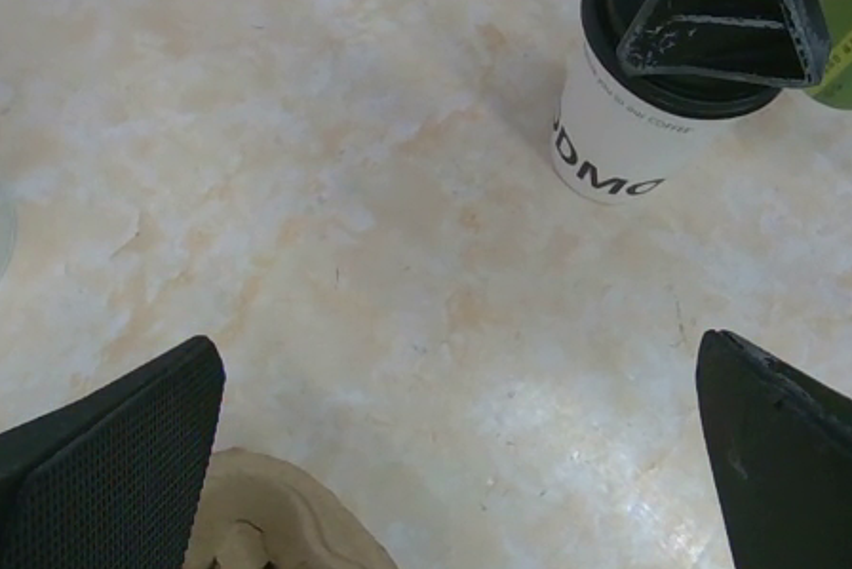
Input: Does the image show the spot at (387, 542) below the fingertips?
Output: yes
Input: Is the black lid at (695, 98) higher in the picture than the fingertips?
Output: yes
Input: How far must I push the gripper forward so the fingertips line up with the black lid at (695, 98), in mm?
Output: 173 millimeters
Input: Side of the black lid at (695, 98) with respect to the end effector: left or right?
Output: right
